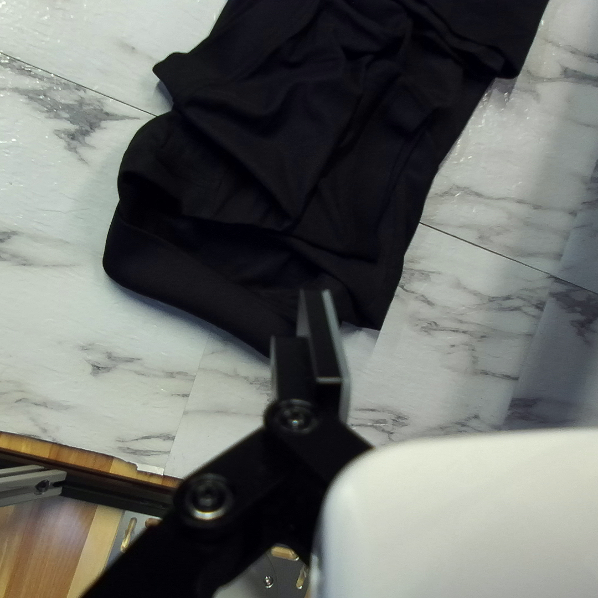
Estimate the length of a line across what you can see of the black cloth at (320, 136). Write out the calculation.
Real size ≈ 24.3 cm
Endpoints: (162, 61), (428, 188)
Size in the image = sqrt((428 - 162)^2 + (188 - 61)^2) = 295 px
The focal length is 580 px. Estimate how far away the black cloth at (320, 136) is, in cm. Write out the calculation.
Depth = focal length * real size / size in the image = 580 * 24.3 / 295 = 47.8 cm
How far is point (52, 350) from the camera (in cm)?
45.4
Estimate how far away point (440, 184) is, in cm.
52.6
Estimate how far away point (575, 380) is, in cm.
58.9
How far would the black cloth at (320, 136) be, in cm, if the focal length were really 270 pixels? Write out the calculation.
Depth = focal length * real size / size in the image = 270 * 24.3 / 295 = 22.2 cm
